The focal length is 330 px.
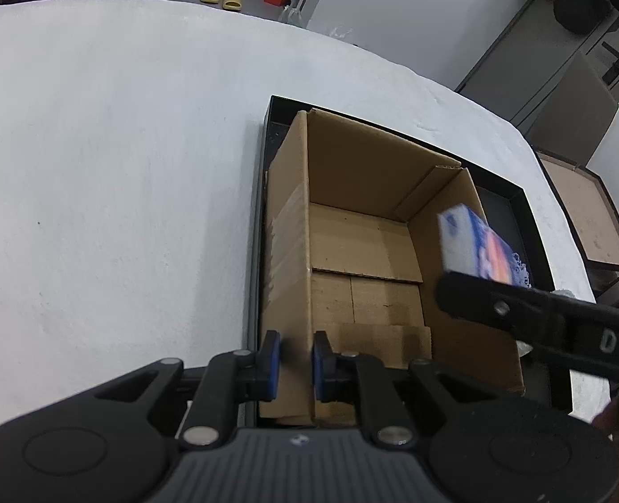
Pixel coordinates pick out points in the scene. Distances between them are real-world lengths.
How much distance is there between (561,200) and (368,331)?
670mm

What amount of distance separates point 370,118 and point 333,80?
8.8 centimetres

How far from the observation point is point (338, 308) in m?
0.232

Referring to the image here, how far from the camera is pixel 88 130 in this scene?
0.252 metres

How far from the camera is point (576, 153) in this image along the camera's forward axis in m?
0.780

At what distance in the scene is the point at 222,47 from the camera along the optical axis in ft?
1.298

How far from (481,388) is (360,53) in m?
0.628

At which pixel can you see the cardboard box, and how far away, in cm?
[374, 248], 26.6 cm

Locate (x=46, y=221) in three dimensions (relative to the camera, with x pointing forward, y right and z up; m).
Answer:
(0.199, -0.203, 0.024)

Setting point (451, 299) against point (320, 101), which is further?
point (320, 101)

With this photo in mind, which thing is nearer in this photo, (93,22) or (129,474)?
(129,474)

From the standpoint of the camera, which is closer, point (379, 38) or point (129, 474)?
point (129, 474)

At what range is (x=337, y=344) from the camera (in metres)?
0.215

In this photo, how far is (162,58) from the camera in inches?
13.41

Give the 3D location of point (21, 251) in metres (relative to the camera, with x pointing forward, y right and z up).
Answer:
(0.180, -0.215, 0.002)

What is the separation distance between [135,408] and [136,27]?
20.61 inches

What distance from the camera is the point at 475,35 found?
1236 millimetres

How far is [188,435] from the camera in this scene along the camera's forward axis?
0.056 meters
